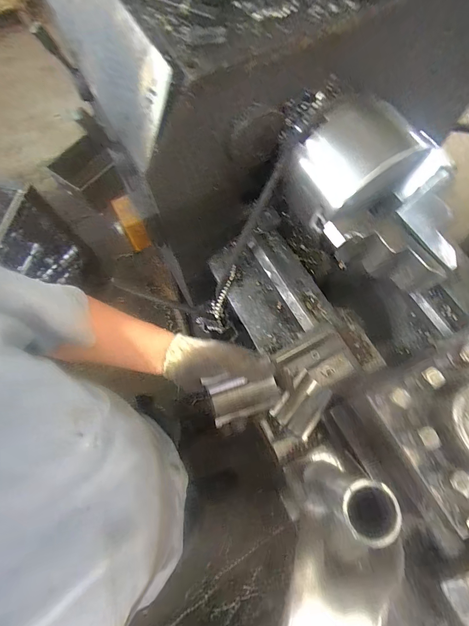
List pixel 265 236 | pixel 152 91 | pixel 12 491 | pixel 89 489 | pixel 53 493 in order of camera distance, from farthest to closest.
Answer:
pixel 265 236, pixel 152 91, pixel 89 489, pixel 53 493, pixel 12 491

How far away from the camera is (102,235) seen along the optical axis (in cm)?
168.0

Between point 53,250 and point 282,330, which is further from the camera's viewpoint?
point 53,250

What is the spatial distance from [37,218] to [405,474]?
1185 mm

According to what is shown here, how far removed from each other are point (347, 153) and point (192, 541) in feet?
4.476

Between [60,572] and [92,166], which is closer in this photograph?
[60,572]

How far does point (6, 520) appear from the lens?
19.8 centimetres

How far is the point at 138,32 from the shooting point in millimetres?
383

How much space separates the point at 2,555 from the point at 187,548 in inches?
49.20

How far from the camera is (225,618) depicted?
1.100 m

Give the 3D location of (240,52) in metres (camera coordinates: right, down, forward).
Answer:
(0.007, -0.324, 0.396)

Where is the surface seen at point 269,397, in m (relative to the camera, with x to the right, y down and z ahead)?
(0.045, 0.108, 0.408)

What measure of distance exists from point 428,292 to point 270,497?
3.368ft

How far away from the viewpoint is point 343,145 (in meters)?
0.481

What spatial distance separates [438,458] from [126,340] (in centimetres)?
37.3

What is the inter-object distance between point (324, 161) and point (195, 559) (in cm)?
136.9

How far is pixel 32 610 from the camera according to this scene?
19.0 centimetres

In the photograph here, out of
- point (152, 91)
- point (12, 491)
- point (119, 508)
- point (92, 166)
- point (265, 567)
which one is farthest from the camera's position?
point (92, 166)

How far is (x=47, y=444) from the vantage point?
0.783ft

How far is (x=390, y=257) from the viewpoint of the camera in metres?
0.443

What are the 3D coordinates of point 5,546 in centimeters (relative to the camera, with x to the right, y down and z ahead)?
(-13.9, 14.2, 19.3)

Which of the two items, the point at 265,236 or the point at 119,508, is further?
the point at 265,236

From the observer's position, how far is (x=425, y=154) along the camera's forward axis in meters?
0.431
